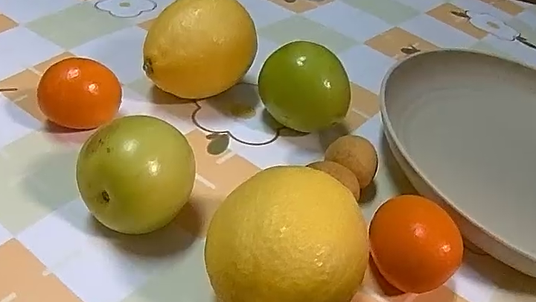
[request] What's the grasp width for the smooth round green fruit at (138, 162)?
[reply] Looks like 46 mm.
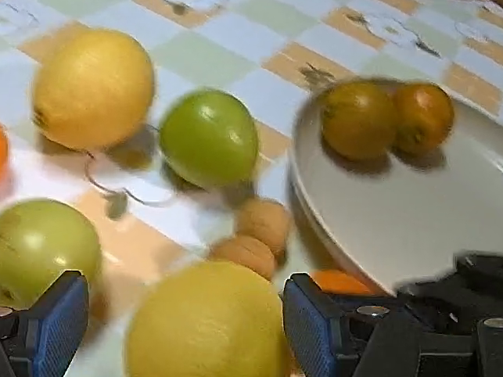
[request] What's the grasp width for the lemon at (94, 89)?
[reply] Looks like 57 mm.
